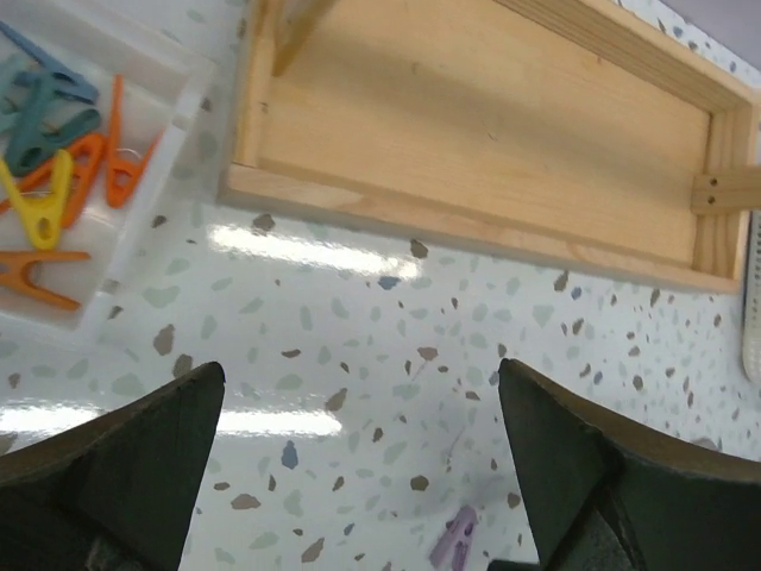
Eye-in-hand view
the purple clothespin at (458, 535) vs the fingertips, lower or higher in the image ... lower
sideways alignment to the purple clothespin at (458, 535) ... right 73 millimetres
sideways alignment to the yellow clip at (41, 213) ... left 182 millimetres
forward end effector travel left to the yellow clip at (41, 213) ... 119 millimetres
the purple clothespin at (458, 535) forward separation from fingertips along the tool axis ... 32 millimetres
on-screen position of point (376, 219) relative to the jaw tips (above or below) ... above
